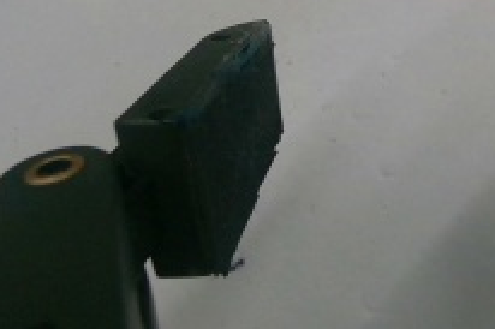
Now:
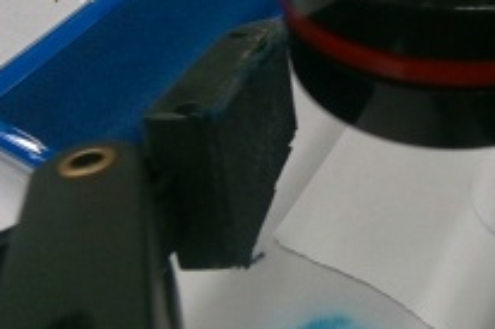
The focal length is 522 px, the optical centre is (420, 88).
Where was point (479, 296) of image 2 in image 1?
out of view
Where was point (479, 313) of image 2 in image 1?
out of view
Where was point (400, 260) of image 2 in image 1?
out of view
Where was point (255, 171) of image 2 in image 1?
on the gripper
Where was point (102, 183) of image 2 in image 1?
on the gripper
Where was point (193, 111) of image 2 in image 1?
on the gripper
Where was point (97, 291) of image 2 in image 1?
on the gripper
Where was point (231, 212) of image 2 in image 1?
on the gripper
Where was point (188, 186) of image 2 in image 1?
on the gripper
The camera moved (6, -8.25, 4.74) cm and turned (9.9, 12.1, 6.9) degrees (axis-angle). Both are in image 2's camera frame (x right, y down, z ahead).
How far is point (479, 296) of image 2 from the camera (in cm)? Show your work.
Match in image 1: out of view, so can't triangulate
Estimated depth ~ 14.4 cm
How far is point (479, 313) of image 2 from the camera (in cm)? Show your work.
Match in image 1: out of view, so can't triangulate
Estimated depth ~ 14.1 cm
